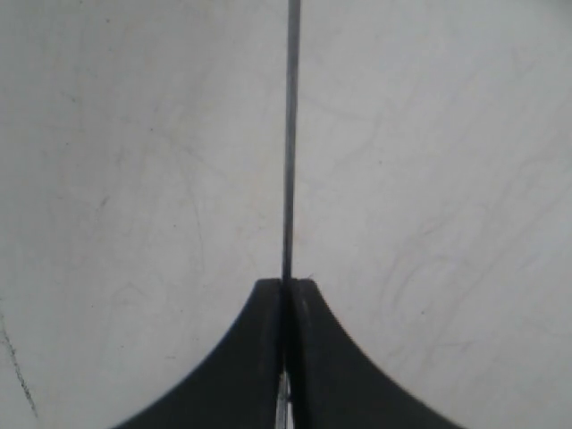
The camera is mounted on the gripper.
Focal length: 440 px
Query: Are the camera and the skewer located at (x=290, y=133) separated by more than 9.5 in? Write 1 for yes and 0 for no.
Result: 0
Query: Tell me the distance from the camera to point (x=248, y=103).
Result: Around 5.8 in.
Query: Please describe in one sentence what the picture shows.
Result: The picture shows a thin grey rod extending from the top edge to dark gripper fingers at the bottom, above a pale, scuffed surface.
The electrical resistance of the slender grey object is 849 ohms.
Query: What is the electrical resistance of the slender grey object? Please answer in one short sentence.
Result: Its electrical resistance is 849 ohms.
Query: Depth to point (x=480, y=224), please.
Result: Around 5.9 in.
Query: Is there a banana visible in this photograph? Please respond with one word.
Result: No
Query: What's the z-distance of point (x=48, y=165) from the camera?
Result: Around 6.5 in.
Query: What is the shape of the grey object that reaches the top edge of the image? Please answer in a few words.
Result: Long, thin and straight
